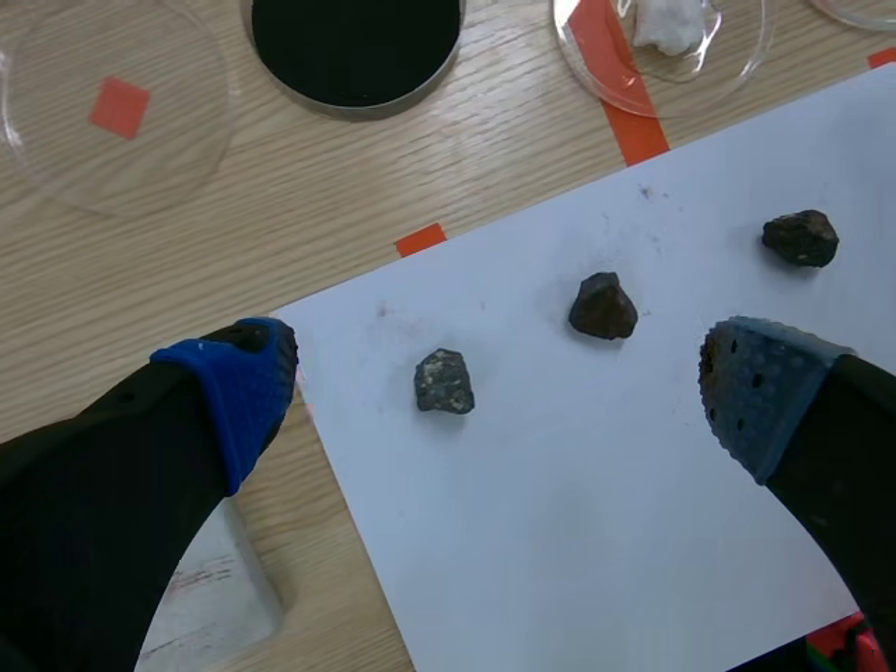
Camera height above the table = 22 cm
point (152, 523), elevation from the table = 14 cm
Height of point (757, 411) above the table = 13 cm
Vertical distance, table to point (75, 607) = 15 cm
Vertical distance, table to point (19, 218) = 0 cm
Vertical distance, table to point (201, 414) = 13 cm
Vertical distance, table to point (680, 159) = 0 cm
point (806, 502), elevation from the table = 14 cm
